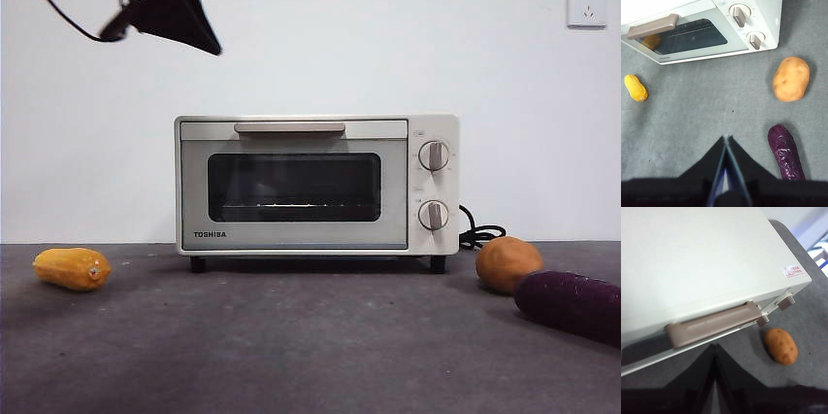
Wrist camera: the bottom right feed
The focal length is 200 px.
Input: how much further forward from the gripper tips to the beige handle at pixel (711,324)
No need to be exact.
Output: The forward offset of the beige handle at pixel (711,324) from the gripper's fingertips along the gripper's axis is 4 in.
